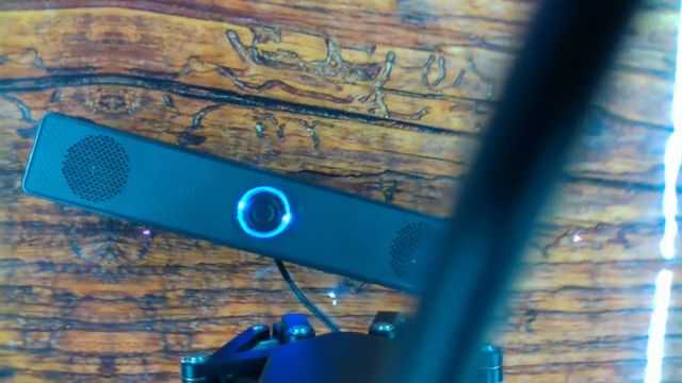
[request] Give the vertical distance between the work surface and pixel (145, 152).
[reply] Its height is 56 millimetres.
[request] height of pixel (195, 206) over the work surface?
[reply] It's 58 millimetres up.
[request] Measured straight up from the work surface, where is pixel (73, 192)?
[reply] It's 58 millimetres up.
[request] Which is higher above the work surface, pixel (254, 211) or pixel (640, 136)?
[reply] It's pixel (254, 211).
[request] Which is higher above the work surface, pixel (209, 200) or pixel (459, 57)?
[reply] It's pixel (209, 200).
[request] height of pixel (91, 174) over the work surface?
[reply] It's 55 millimetres up.
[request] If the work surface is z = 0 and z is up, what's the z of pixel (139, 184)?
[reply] Its height is 58 millimetres.
